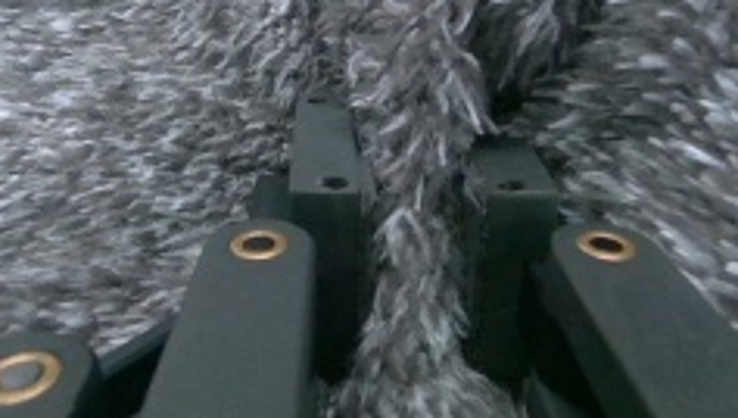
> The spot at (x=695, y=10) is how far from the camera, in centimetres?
9.6
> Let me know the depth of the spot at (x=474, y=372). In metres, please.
0.089
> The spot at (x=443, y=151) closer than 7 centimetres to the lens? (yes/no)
No.
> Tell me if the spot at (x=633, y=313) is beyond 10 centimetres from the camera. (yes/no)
No.
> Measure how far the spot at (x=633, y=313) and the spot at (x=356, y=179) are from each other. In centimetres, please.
3.7
